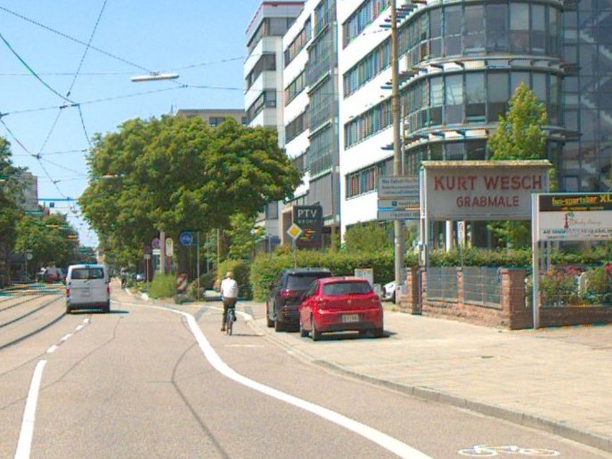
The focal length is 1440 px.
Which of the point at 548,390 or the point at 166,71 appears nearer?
the point at 548,390

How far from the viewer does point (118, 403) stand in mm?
16768

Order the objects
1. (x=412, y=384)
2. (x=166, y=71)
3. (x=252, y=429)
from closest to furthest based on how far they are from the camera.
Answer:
(x=252, y=429) < (x=412, y=384) < (x=166, y=71)

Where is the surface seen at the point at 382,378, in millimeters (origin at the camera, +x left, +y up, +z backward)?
(-1110, -2065, -20931)

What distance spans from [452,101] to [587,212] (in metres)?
42.2

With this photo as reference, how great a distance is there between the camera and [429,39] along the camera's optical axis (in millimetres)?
73481

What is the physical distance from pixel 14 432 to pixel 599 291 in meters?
21.6

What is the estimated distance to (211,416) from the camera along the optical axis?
49.9 feet

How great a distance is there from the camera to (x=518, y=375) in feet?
63.7

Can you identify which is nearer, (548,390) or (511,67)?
(548,390)

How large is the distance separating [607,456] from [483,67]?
5715 cm

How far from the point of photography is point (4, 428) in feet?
46.2

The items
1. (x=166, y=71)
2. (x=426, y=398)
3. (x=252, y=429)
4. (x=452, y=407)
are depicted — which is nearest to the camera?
(x=252, y=429)

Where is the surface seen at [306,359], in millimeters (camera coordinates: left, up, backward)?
(-11, -2213, -25610)

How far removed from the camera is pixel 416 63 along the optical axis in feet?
229

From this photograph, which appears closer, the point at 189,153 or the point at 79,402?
the point at 79,402

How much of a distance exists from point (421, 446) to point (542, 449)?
1.04 meters

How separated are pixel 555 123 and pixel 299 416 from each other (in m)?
55.4

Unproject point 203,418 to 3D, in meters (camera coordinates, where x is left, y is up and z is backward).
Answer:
(1.08, -1.90, -15.06)

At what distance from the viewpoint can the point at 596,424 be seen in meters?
13.6

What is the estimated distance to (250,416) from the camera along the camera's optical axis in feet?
50.0

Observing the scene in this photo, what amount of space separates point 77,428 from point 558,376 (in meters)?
7.34

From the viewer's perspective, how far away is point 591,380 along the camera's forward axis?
59.4ft
